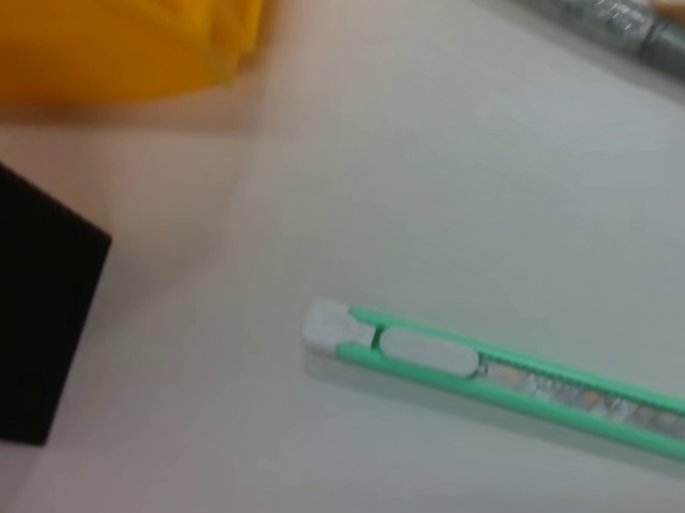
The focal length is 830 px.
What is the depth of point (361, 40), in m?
0.28
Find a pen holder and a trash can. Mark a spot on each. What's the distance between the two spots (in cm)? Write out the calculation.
Pen holder: pixel (25, 304), depth ≈ 23.7 cm
Trash can: pixel (112, 3), depth ≈ 21.5 cm
Gap across the image ≈ 8.5 cm
Depth gap = 23.7 - 21.5 = 2.2 cm
Total distance = sqrt(gap across the image^2 + depth gap^2) = sqrt(8.5^2 + 2.2^2) = 8.8 cm
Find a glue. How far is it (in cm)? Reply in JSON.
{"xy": [602, 10], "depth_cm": 25.7}
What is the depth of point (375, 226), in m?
0.26
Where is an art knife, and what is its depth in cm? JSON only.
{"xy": [534, 391], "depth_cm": 22.8}
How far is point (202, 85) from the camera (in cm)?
27.3
